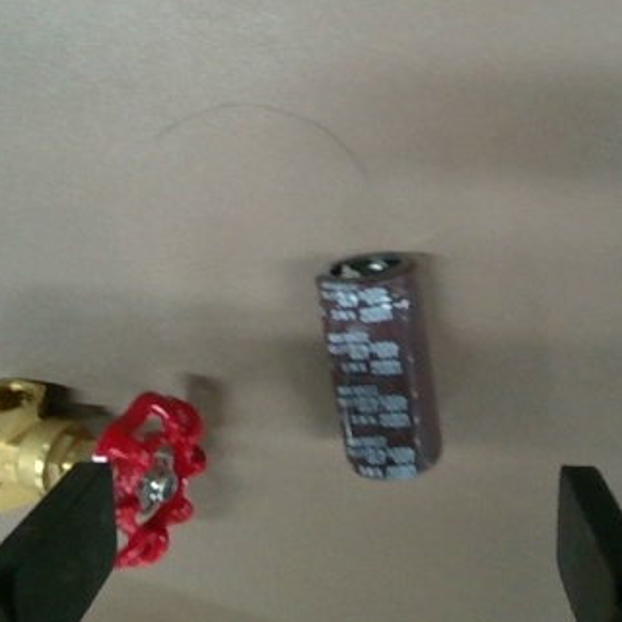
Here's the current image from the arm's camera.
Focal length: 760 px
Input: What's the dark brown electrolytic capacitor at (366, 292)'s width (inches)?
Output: 1.1 in
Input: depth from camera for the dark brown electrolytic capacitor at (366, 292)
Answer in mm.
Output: 208 mm
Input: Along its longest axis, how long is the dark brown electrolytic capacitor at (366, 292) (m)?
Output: 0.066 m
